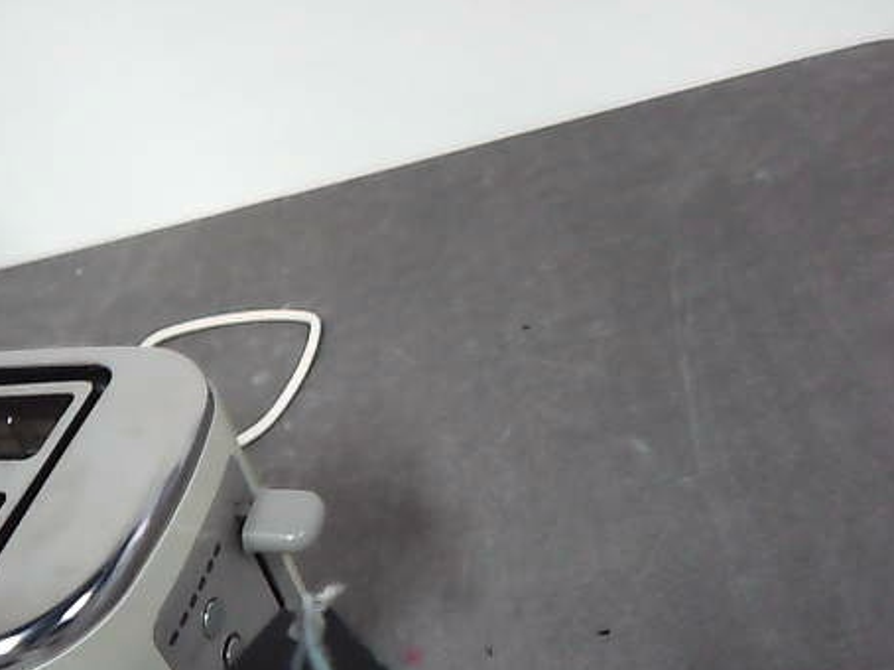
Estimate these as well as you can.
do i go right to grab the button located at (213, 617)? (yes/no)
no

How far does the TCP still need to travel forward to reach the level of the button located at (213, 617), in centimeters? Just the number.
15.5

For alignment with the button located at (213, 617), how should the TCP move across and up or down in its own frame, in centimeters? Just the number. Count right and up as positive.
[-3.7, -9.5]

